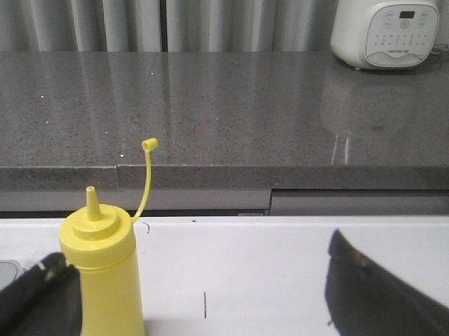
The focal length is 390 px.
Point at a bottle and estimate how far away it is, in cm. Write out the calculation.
Pixel: (98, 243)
Edge pixels: (62, 249), (136, 254)
Size in pixels = √((136 - 62)² + (254 - 249)²) = 74 px
True size ≈ 6.1 cm
Depth = focal length × true size / size in pixels = 390 × 6.1 / 74 = 32.1 cm
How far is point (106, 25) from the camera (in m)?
1.08
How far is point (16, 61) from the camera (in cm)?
101.6
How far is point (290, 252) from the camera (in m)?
0.54
